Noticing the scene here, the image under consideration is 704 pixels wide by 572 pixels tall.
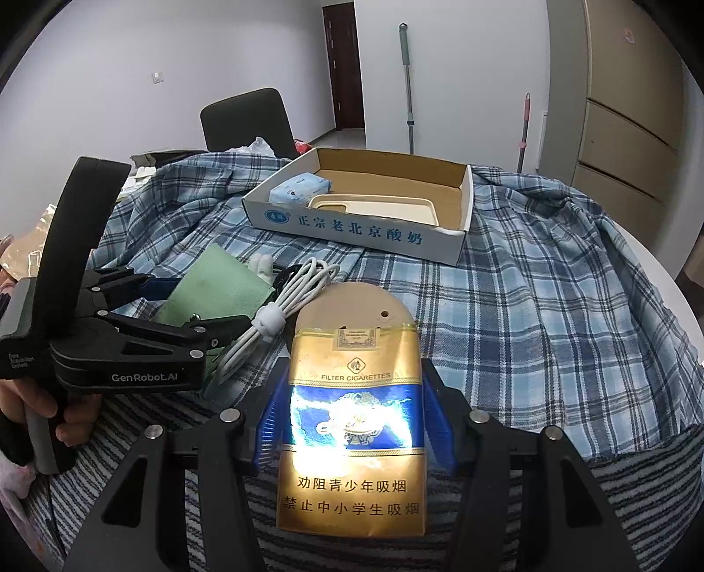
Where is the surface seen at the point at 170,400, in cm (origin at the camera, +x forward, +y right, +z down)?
(13.3, -11.3, 6.7)

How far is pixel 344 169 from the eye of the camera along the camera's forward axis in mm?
397

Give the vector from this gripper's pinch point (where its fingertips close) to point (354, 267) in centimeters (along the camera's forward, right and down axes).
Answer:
(11.4, 0.2, -6.0)

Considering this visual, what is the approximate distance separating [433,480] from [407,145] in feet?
4.781

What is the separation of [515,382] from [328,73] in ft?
14.376

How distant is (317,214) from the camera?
0.828 ft

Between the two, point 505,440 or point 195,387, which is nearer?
point 505,440

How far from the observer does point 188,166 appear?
0.328 metres

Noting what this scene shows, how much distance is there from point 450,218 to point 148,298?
0.319 m

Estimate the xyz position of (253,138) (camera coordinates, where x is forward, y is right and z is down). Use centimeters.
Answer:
(93.9, -40.3, -64.7)

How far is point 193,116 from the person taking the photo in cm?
141.6

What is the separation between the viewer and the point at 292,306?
18.2 cm

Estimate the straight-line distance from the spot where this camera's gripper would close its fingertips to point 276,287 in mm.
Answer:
108

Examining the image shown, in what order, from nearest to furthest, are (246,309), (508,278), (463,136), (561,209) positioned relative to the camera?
(246,309), (508,278), (561,209), (463,136)

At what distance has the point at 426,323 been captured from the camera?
196 mm

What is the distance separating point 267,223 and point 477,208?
26.3cm

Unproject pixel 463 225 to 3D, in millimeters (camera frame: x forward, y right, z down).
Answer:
(233, 106, -65)

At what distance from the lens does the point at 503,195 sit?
31.5cm

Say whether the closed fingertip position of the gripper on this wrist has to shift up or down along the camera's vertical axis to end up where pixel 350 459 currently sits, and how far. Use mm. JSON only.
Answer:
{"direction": "down", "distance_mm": 20}

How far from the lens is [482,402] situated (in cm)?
14.7

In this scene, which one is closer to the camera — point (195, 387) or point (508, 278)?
point (195, 387)

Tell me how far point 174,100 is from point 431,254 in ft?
6.738

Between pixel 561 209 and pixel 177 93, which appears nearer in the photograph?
pixel 561 209

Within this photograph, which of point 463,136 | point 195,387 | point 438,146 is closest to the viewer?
point 195,387

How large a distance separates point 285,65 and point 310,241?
124.51 inches

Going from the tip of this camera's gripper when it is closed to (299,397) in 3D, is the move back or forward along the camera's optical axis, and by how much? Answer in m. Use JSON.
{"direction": "back", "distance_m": 0.031}

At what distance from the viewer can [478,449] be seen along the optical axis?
0.062 m
